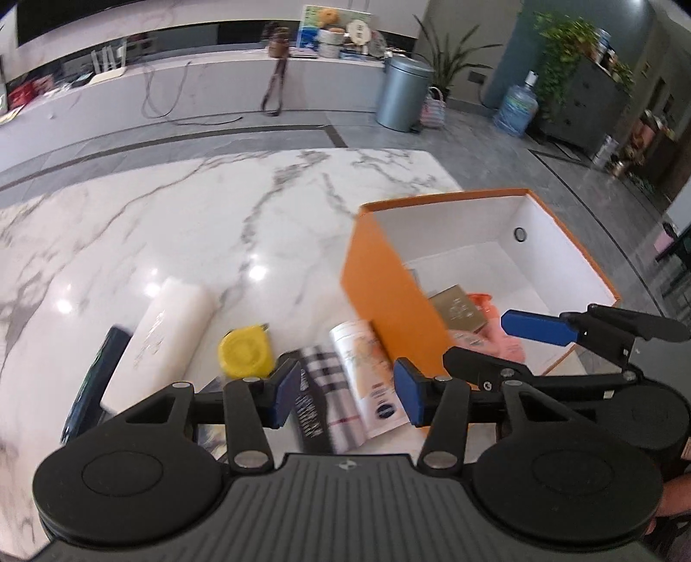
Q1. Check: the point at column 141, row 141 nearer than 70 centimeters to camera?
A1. No

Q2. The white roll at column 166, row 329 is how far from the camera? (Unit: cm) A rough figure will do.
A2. Roughly 28 centimeters from the viewpoint.

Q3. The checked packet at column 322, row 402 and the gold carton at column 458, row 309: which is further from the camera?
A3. The gold carton lies farther out.

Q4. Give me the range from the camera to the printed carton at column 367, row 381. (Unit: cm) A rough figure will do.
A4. Approximately 29 centimeters.

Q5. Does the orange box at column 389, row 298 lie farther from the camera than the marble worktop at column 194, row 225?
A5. No

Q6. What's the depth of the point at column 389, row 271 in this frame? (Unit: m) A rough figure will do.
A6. About 0.28 meters from the camera.

